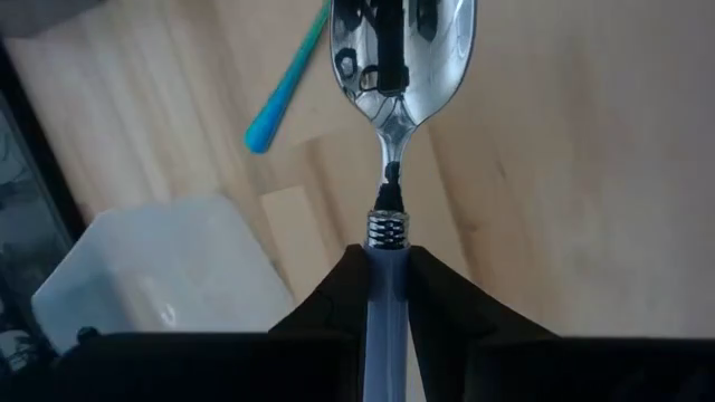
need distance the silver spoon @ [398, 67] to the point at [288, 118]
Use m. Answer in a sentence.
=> The straight-line distance between the silver spoon @ [398, 67] and the point at [288, 118] is 0.153 metres.
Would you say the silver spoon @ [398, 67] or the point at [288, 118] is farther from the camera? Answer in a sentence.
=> Comparing the silver spoon @ [398, 67] with the point at [288, 118], the object at greater depth is the point at [288, 118].
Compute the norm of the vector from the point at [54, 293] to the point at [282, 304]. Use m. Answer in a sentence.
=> From the point at [54, 293] to the point at [282, 304] it is 0.208 metres.
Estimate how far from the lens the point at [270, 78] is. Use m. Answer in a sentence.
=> From where the picture was taken, the point at [270, 78] is about 0.224 metres away.
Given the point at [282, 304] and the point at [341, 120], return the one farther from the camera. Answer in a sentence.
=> Measured from the camera, the farther of the point at [282, 304] and the point at [341, 120] is the point at [282, 304].
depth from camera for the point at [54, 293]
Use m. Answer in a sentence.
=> The point at [54, 293] lies at roughly 0.310 metres from the camera.
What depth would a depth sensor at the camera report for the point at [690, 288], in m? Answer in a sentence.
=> The distance from the camera to the point at [690, 288] is 0.166 metres.
